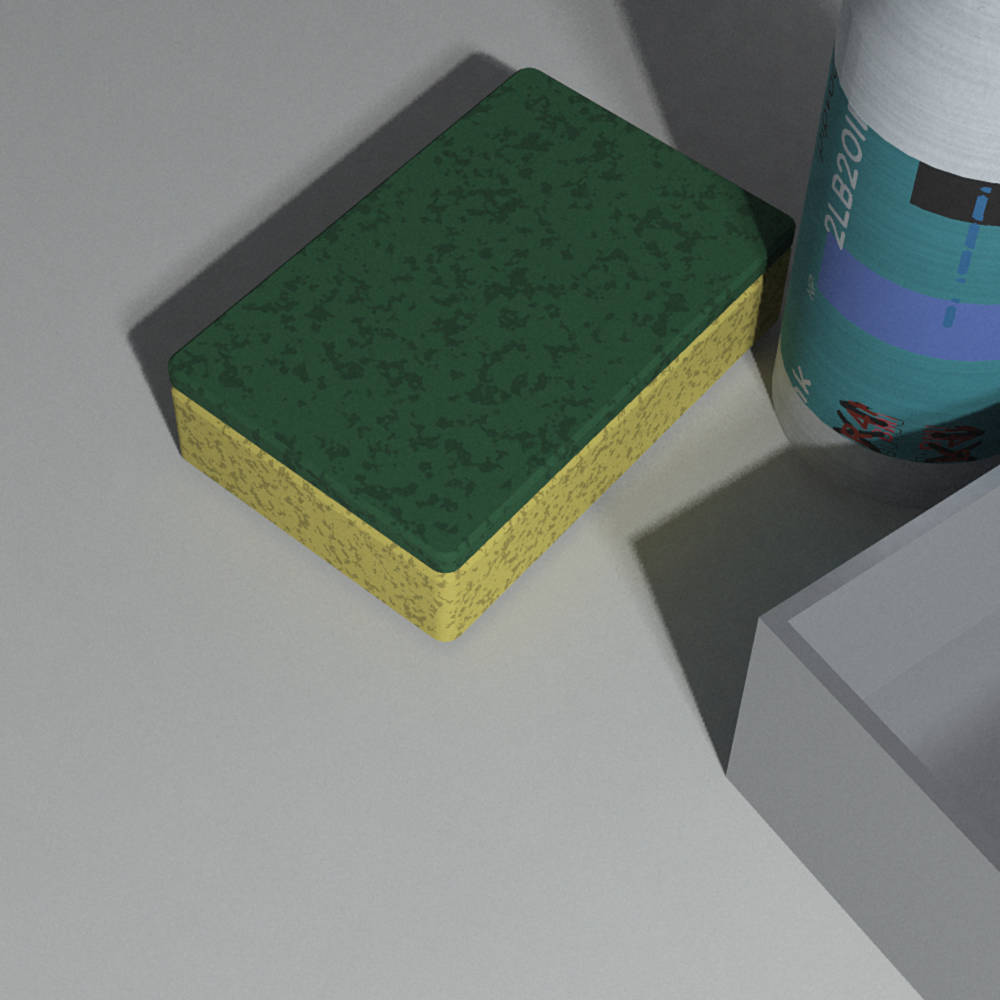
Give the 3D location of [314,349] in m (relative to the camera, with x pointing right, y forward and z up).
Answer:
(-0.035, 0.420, 0.028)

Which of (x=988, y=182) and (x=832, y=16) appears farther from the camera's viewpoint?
(x=832, y=16)

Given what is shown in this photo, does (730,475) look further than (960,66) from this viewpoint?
Yes

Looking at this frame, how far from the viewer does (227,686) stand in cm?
41.0

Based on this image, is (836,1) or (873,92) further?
(836,1)

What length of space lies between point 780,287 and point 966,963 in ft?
0.504

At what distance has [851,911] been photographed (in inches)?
15.08

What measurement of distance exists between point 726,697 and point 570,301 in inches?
3.23

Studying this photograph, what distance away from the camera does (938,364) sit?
40.2 cm

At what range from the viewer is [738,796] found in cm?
39.8

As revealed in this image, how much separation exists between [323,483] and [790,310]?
0.098m

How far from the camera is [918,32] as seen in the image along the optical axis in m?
0.354

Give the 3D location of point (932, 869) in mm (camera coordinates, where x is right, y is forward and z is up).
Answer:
(68, 350, -58)

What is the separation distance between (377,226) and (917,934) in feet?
0.567

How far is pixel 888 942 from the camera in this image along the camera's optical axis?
1.236 feet

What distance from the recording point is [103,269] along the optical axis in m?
0.470

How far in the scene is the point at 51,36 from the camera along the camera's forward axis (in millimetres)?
513
